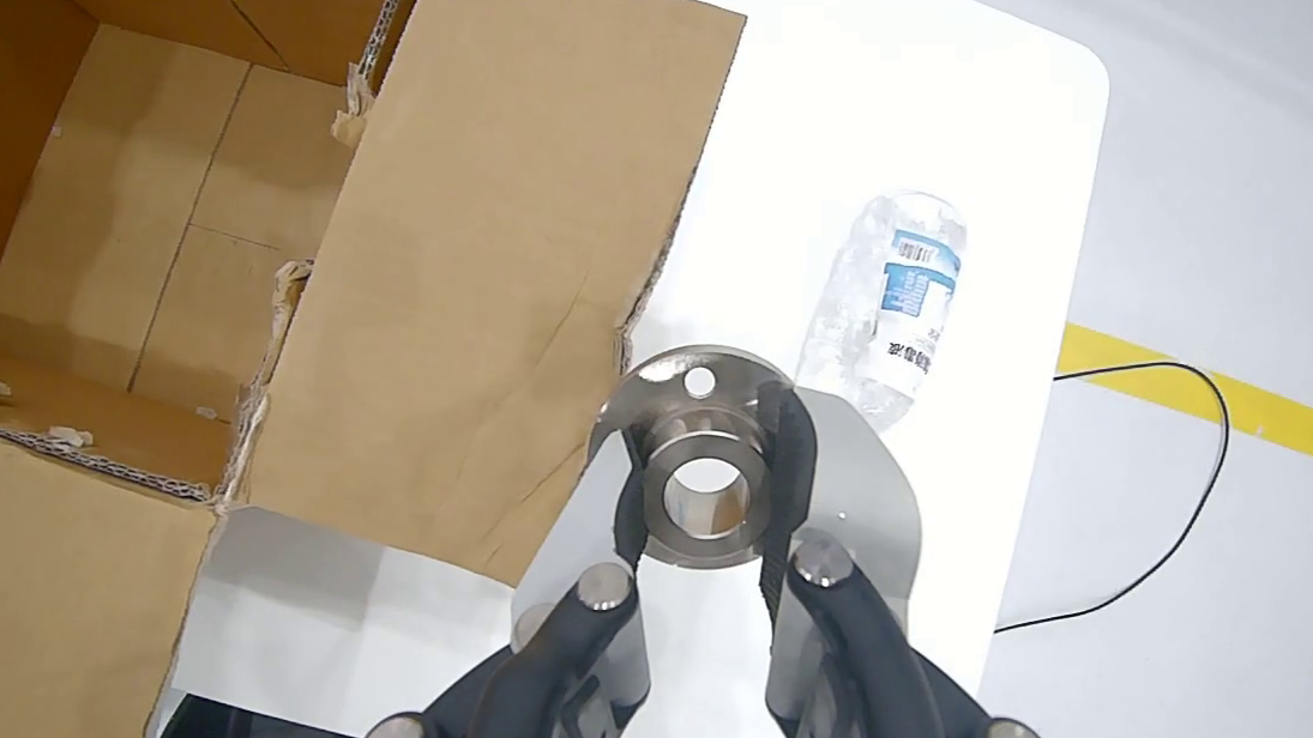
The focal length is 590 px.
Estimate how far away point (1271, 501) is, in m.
1.090
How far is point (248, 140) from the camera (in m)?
0.352
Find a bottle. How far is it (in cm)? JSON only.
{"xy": [869, 344], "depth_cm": 34.1}
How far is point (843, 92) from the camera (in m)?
0.407
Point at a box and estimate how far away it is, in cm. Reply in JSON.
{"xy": [385, 340], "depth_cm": 21.0}
